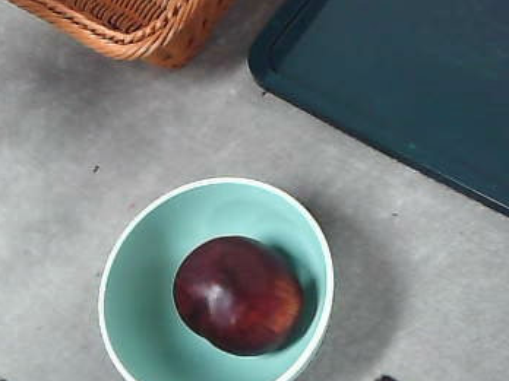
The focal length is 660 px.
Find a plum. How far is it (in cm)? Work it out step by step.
Position in the image: (237, 294)
Opposite edges: (186, 259), (295, 333)
Span in the image = √((295 - 186)² + (333 - 259)²) = 132 px
Actual span ≈ 6.5 cm
Depth = focal length · actual span / span in the image = 660 · 6.5 / 132 = 32.5 cm
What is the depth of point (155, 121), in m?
0.439
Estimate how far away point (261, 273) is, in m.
0.317
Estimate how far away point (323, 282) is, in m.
0.306
